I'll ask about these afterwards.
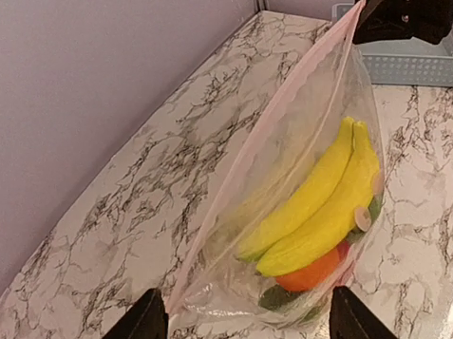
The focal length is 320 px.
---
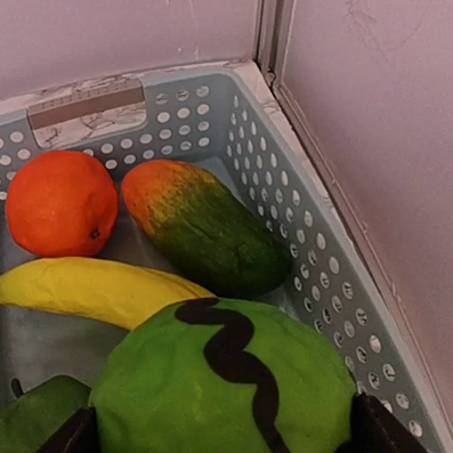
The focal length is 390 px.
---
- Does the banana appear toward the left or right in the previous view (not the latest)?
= right
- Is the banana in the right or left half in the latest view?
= left
